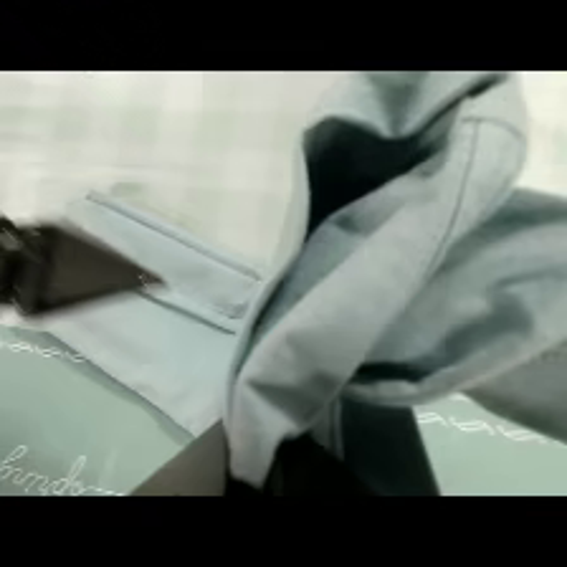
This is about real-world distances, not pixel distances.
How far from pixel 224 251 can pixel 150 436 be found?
0.181 m

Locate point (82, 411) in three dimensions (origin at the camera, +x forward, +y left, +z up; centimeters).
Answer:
(54.7, 15.4, -9.0)

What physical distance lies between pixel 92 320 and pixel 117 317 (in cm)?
2.7

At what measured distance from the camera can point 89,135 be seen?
595 millimetres

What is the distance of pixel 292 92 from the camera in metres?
0.543

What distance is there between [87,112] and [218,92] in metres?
0.143

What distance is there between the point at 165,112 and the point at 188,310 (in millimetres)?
204

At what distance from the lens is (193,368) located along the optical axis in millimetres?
521

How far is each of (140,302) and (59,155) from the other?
187 millimetres

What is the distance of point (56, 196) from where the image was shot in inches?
23.25

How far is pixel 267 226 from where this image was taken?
0.521 metres

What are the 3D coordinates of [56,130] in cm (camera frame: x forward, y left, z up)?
(60.7, 19.7, 19.4)

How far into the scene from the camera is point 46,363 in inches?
22.35

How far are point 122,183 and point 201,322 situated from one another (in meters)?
0.166

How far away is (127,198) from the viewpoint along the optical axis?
0.568 metres

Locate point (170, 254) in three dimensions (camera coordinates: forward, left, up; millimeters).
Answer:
(545, 70, 58)

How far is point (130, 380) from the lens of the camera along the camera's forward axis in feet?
1.765

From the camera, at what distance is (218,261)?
531mm
